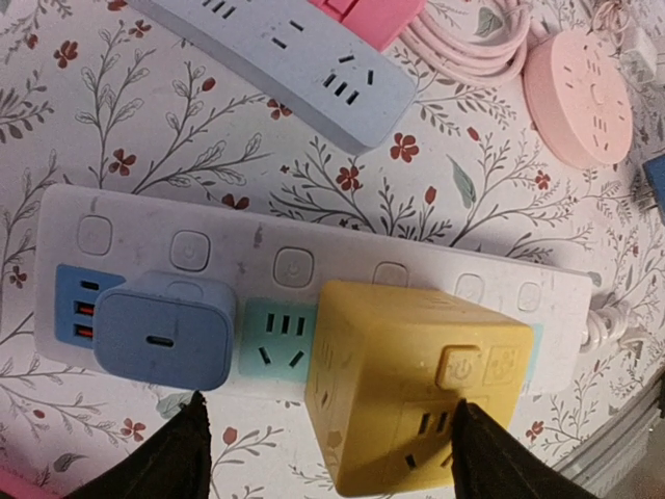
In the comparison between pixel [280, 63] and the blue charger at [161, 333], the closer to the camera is the blue charger at [161, 333].
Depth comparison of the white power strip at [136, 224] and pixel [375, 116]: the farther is pixel [375, 116].
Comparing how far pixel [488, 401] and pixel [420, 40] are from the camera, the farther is pixel [420, 40].
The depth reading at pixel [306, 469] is 17.5 centimeters.
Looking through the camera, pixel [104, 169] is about 14.8 centimeters away.
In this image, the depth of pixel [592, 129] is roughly 18.1 centimeters.
